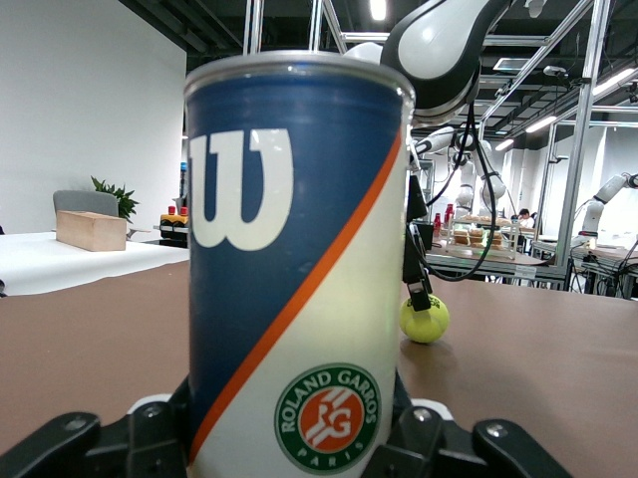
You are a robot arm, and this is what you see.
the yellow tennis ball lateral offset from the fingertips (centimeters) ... right: 14
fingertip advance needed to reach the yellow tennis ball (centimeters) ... 33
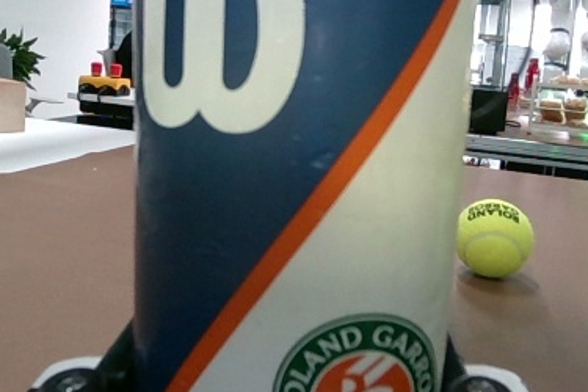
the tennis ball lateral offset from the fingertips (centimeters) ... right: 15
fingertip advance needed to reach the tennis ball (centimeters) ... 34
